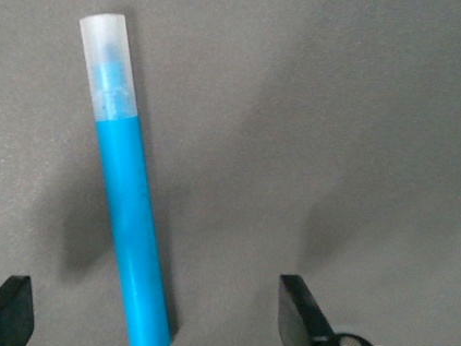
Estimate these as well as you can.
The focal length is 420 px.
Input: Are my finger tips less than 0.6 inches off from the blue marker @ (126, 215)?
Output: no
